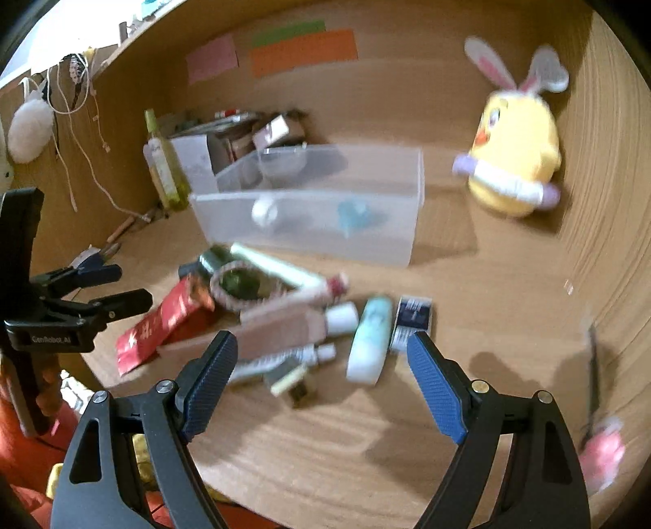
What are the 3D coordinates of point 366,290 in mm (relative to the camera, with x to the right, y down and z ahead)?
(41, 18, 225)

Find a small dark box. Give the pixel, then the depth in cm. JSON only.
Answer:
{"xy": [413, 320], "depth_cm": 18.5}

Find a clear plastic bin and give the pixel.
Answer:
(317, 203)

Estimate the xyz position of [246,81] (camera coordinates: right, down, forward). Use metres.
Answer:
(-0.151, -0.382, 0.389)

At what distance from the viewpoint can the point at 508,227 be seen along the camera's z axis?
0.265 m

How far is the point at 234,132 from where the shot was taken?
1.219ft

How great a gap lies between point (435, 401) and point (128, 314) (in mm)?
196

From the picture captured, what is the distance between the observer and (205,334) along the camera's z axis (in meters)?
0.207

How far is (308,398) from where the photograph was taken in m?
0.157

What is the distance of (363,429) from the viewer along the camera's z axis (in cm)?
13.5

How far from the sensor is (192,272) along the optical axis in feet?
0.781

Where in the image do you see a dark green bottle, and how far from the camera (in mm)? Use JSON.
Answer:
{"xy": [232, 275], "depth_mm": 197}

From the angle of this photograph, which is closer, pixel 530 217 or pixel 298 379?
pixel 298 379

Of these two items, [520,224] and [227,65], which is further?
[227,65]

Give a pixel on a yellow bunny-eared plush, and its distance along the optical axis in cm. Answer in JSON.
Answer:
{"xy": [514, 162], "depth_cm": 20.7}

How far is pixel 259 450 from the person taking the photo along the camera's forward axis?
5.15 inches

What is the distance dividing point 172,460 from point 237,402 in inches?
5.23

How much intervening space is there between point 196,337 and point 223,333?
13.3cm

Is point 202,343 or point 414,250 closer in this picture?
point 202,343

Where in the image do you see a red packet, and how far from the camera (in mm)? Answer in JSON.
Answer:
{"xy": [162, 321], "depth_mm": 206}

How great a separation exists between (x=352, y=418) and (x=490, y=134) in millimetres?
340

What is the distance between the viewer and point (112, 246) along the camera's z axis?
38.4 cm

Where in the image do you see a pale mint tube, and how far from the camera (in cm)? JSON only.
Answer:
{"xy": [368, 339], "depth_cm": 17.2}
